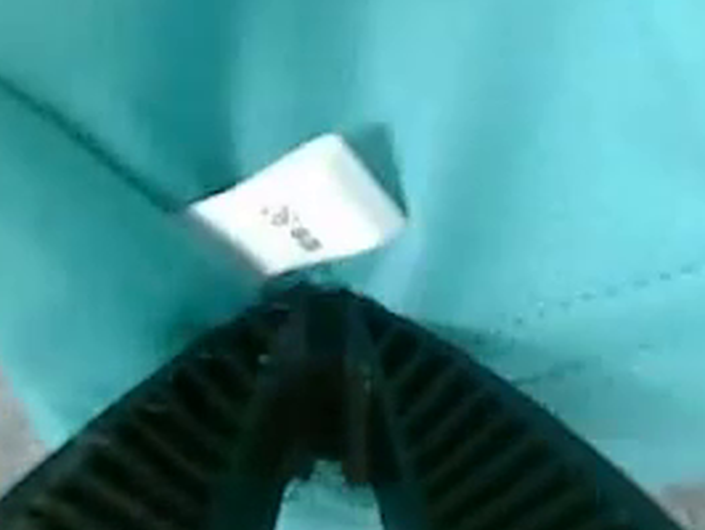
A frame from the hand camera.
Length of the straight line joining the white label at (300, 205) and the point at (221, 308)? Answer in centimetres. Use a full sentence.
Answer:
The segment joining the white label at (300, 205) and the point at (221, 308) has a length of 1.6 centimetres.
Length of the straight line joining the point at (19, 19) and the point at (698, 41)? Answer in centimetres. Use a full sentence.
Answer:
The segment joining the point at (19, 19) and the point at (698, 41) has a length of 6.6 centimetres.
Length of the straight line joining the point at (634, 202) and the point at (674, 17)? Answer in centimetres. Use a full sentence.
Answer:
The segment joining the point at (634, 202) and the point at (674, 17) has a length of 1.9 centimetres.
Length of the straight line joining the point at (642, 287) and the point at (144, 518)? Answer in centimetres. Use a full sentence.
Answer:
The segment joining the point at (642, 287) and the point at (144, 518) has a length of 5.6 centimetres.
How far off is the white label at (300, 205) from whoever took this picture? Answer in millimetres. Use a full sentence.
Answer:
The white label at (300, 205) is at a depth of 124 millimetres.
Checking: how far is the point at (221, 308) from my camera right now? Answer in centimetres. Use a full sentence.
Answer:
The distance between the lens and the point at (221, 308) is 13.2 centimetres.
